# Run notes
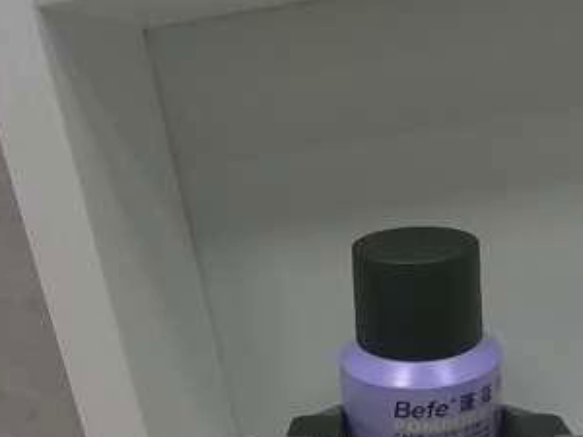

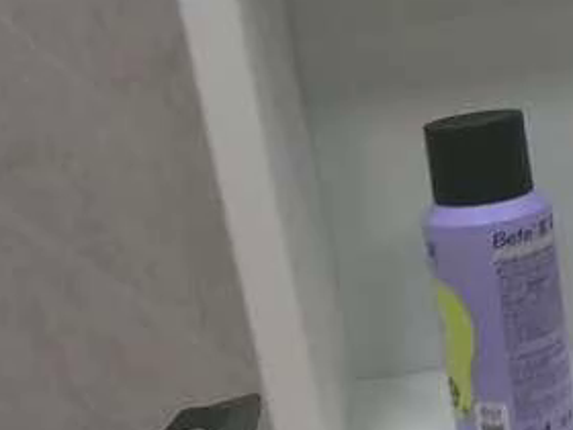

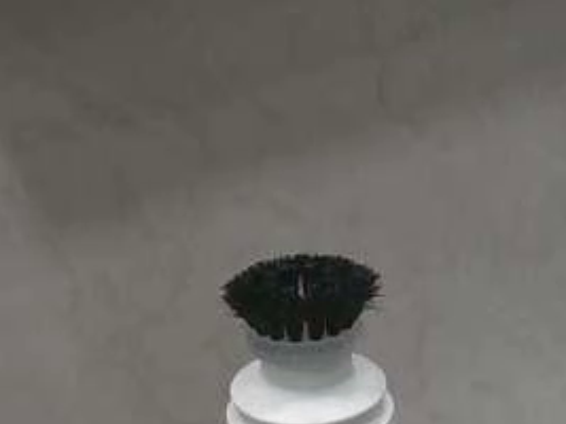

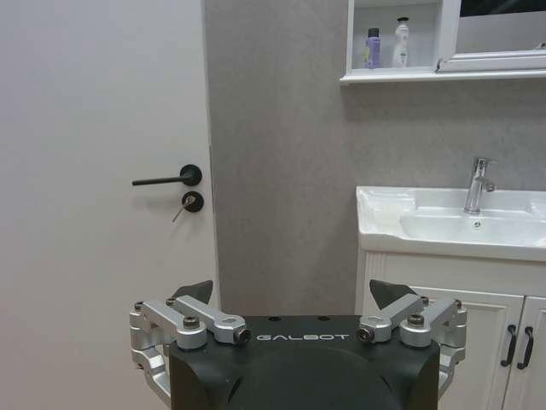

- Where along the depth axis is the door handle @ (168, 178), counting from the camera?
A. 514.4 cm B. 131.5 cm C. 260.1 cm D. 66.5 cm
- D
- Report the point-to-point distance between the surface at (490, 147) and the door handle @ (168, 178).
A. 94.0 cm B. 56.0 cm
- A
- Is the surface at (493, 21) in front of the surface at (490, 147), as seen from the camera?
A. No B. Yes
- B
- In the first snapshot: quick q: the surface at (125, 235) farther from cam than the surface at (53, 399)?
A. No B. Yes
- A
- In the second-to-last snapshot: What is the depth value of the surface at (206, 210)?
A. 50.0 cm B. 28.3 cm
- A
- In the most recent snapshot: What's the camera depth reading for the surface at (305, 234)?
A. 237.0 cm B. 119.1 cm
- B
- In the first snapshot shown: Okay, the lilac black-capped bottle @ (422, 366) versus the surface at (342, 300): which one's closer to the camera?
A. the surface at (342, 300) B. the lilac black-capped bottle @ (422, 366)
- B
